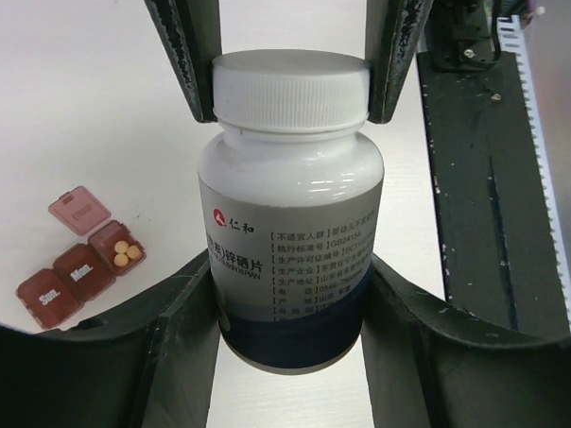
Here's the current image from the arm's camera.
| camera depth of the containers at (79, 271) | 27.1 centimetres |
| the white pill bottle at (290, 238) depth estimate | 8.5 centimetres |
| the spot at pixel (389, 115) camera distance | 9.2 centimetres |
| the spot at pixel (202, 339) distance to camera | 10.9 centimetres |
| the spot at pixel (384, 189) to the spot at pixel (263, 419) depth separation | 5.7 centimetres |
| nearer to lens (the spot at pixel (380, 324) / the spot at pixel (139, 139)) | The spot at pixel (380, 324) |
